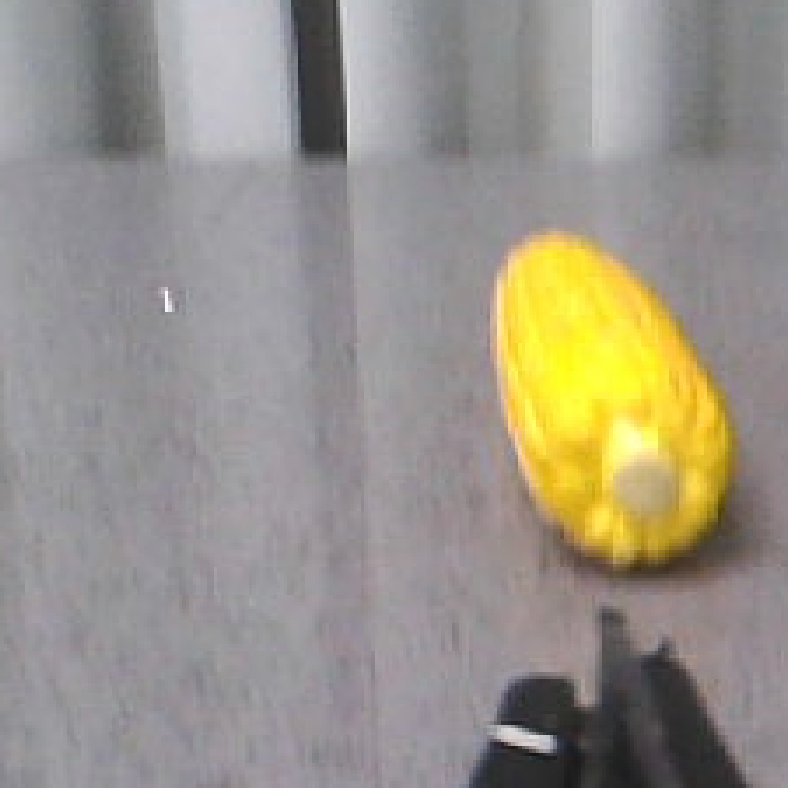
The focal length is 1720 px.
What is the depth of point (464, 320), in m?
0.576
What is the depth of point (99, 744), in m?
0.338
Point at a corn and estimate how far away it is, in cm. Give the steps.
Pixel: (611, 397)
Opposite edges: (510, 432), (701, 363)
Apparent span = √((701 - 510)² + (432 - 363)²) = 203 px
Actual span ≈ 4.9 cm
Depth = focal length · actual span / apparent span = 1720 · 4.9 / 203 = 41.5 cm
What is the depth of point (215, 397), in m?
0.510
